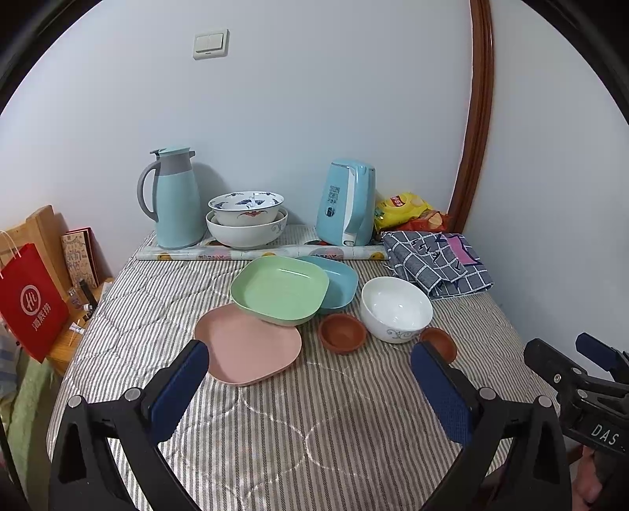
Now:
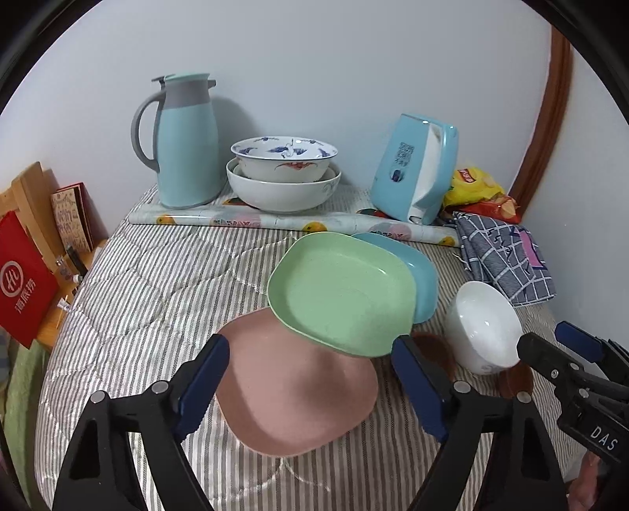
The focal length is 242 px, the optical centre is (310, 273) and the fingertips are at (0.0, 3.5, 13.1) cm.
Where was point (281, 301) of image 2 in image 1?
[240, 297]
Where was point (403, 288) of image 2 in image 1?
[318, 284]
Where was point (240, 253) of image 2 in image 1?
[217, 276]
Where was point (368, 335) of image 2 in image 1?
[294, 312]
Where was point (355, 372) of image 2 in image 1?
[287, 335]
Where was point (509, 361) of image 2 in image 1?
[415, 326]
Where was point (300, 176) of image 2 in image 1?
[257, 221]
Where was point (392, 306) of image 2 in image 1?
[311, 295]
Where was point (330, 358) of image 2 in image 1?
[272, 329]
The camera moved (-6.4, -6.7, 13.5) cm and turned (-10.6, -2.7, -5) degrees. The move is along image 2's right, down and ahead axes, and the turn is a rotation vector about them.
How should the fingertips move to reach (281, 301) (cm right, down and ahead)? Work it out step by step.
Same point in image 1: (240, 297)
Lens distortion: small
Without the rotation = (240, 297) rotated by (10.6, 2.7, 5) degrees = (252, 246)
Parallax in y = 246 - 301 = -55 px
Pixels from centre = 246 - 273 = -27 px
Depth = (focal length × move down - pixels from centre × move ahead) / parallax = (242 × (-6.7) - (-27) × 13.5) / (-55) = (-1621.4 - (-364.5)) / (-55) = -1256.9 / (-55) = 22.9 cm
Right of the camera = (x - centre x) × depth / focal length = (281 - 310) × 22.9 / 242 = -2.7 cm
Down from the camera = (y - centre y) × depth / focal length = (301 - 273) × 22.9 / 242 = 2.6 cm
From the fingertips = (right, down, depth) - fingertips = (-2.7, 2.6, 22.9) - (0.0, 3.5, 13.1) = (-2.7, -0.9, 9.8) cm
Would the fingertips close on that exact spot? no
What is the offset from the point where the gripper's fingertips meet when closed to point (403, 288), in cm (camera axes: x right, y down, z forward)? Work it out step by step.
Same point in image 1: (318, 284)
Lens distortion: small
Without the rotation = (318, 284) rotated by (10.6, 2.7, 5) degrees = (331, 240)
Parallax in x = 331 - 403 = -72 px
Pixels from centre = 331 - 310 = 21 px
Depth = (focal length × move right - pixels from centre × move ahead) / parallax = (242 × (-6.4) - 21 × 13.5) / (-72) = (-1548.8 - 283.5) / (-72) = -1832.3 / (-72) = 25.4 cm
Right of the camera ≈ 10.2 cm
Down from the camera ≈ 1.7 cm
From the fingertips = (right, down, depth) - fingertips = (10.2, 1.7, 25.4) - (0.0, 3.5, 13.1) = (10.2, -1.8, 12.3) cm
Would the fingertips close on that exact spot? no
